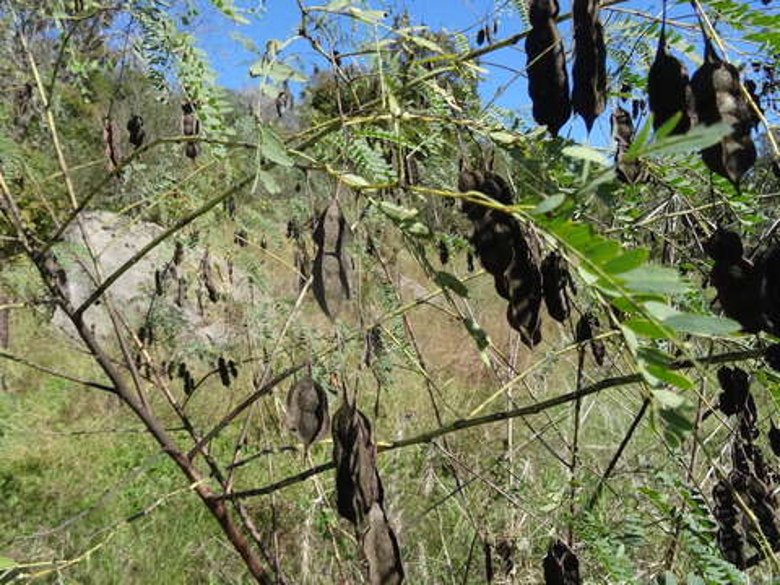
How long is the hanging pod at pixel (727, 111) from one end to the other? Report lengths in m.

My estimate is 0.066 meters.

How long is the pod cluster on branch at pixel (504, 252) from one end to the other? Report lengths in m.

My estimate is 0.082 meters.

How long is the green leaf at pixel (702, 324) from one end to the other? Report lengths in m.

My estimate is 0.029 meters.

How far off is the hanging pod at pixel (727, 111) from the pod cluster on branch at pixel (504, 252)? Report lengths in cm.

The distance is about 10.9 centimeters.

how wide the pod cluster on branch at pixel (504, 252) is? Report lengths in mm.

I'd say 22 millimeters.

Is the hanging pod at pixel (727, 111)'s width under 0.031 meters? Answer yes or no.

Yes.

